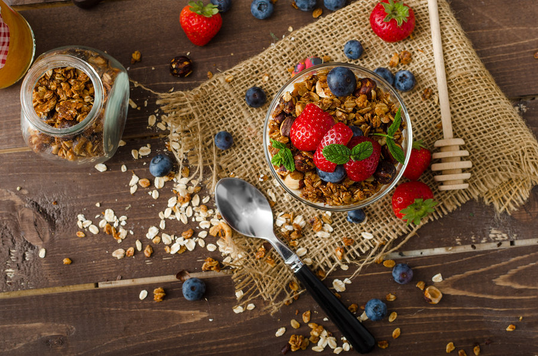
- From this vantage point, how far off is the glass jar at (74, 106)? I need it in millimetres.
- 277 millimetres
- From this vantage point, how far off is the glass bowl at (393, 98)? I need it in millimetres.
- 274 millimetres
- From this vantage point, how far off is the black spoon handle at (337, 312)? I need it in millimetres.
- 300 millimetres
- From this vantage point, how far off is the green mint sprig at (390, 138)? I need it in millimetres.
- 240 millimetres
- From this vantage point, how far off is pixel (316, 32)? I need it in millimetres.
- 313 millimetres
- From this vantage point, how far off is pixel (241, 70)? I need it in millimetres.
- 312 millimetres
